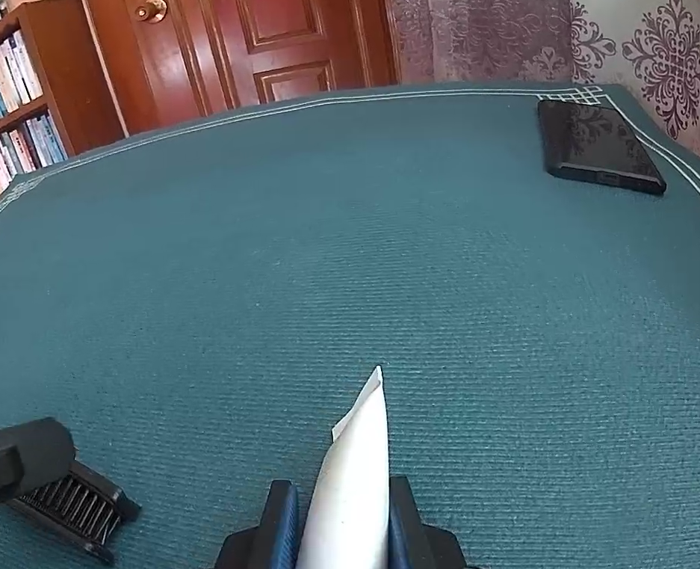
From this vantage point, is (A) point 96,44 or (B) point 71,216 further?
(A) point 96,44

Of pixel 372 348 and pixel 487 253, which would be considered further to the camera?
pixel 487 253

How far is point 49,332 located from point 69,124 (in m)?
0.979

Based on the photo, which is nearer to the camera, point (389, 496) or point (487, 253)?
point (389, 496)

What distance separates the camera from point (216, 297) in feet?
0.663

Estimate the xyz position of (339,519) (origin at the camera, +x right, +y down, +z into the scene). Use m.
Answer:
(-0.002, 0.050, 0.090)

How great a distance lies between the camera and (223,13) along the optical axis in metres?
0.938

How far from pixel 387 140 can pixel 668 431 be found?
26.2 centimetres

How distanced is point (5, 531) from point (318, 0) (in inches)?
43.37

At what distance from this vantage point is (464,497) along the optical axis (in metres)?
0.113

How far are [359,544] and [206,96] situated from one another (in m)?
1.184

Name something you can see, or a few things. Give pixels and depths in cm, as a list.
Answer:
- comb (77, 505): 11.1 cm
- black phone (601, 149): 26.3 cm
- mat (491, 324): 16.3 cm

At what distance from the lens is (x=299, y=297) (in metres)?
0.191

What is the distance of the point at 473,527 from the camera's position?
0.105 m

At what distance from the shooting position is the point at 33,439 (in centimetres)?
9.5

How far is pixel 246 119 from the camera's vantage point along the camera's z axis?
1.423 ft

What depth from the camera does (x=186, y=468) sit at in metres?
0.133

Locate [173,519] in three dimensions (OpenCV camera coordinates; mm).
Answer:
(-54, 70, 119)
